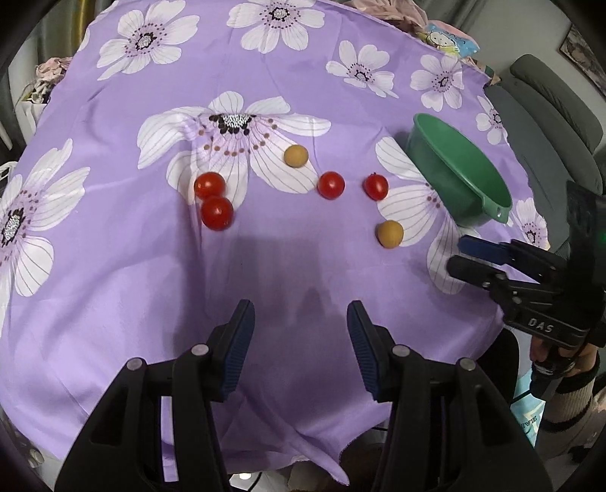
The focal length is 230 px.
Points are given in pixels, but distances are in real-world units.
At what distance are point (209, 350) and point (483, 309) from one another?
0.255 metres

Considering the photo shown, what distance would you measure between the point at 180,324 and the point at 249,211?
4.50 inches

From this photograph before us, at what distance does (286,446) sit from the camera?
0.101 metres

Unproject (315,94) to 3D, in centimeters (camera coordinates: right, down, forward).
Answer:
(2.1, -27.8, 35.5)

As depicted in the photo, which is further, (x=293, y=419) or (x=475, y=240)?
(x=475, y=240)

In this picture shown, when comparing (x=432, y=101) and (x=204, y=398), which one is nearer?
(x=204, y=398)

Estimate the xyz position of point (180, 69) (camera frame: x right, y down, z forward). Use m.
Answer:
(-0.241, -0.348, 0.303)

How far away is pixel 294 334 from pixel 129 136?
0.283 m

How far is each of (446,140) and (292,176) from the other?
0.313 meters

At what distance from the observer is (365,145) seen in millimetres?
279

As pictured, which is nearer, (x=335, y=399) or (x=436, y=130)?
(x=335, y=399)

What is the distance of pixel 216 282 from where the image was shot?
156mm

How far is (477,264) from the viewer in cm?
14.2

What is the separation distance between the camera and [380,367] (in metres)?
0.069

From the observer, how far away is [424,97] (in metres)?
0.585

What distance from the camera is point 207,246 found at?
16.8 centimetres

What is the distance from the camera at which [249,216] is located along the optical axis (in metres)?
0.196
